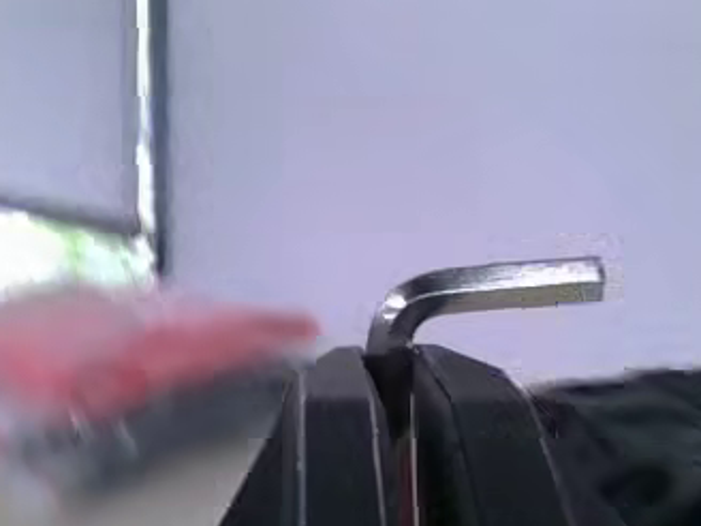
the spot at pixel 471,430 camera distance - 0.07 metres
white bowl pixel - white bowl not found
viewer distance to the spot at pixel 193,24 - 0.82 metres
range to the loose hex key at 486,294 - 0.10 metres
